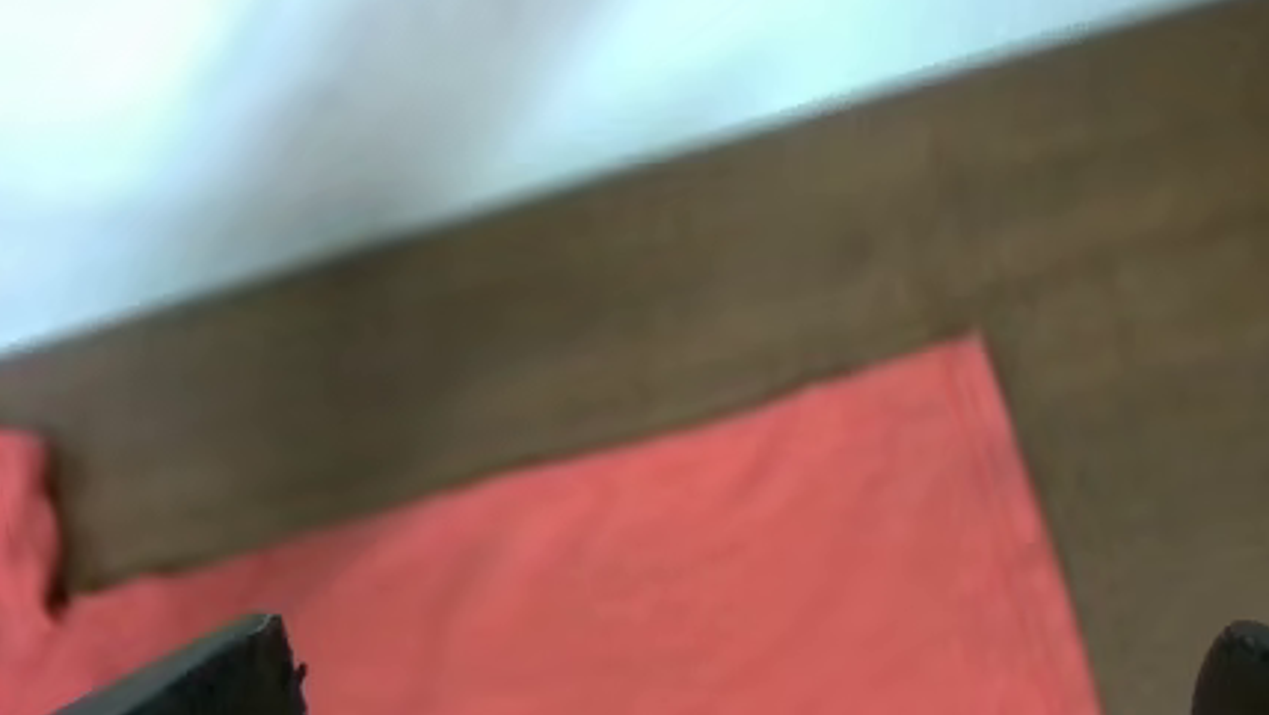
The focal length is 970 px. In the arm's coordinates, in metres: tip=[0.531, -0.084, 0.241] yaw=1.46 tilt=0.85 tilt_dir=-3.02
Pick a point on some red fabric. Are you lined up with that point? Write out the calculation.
Red fabric: pixel (707, 639)
Spot straight below the gripper: (941, 697)
Gap right in the image ≈ -0.082 m
Gap up in the image ≈ 0.019 m
Image right, in the arm's axes = (cos(yaw), sin(yaw)) = (cos(1.46), sin(1.46)) = (0.111, 0.994)
Image up, in the arm's axes = (-sin(yaw), cos(yaw)) = (-0.994, 0.111)
Move = gap right · image right + gap up · image up = -0.082 · (0.111, 0.994) + 0.019 · (-0.994, 0.111) = (-0.028, -0.079) m
Target = tip + move = (0.531, -0.084) + (-0.028, -0.079) = (0.503, -0.163) m
Distance to move = √((-0.028)² + (-0.079)²) = 0.084 m
Lined up (within 0.02 m)? 0.084 ≥ 0.02, so no
